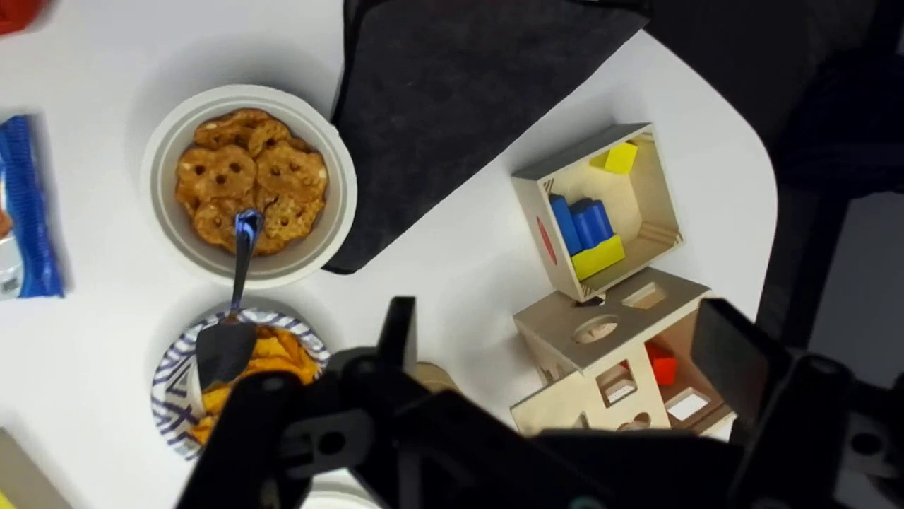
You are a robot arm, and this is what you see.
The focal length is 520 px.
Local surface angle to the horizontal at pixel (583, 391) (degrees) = 2 deg
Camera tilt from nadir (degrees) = 21 deg
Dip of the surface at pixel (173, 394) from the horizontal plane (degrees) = 47 deg
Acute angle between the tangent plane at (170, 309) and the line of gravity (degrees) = 90 deg
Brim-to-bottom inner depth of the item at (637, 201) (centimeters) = 6 cm
